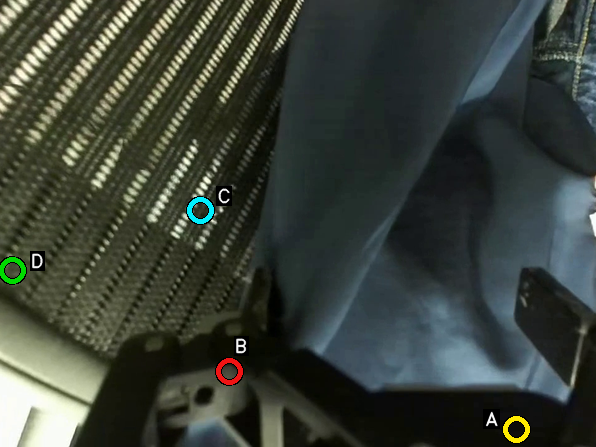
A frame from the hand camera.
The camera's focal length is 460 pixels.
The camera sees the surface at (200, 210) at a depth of 15.7cm.
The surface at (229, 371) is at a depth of 11.0cm.
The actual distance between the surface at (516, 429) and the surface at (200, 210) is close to 11.2cm.
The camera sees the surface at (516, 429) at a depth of 8.4cm.
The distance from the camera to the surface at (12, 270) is 11.7cm.
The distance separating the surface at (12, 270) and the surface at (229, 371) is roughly 6.1cm.
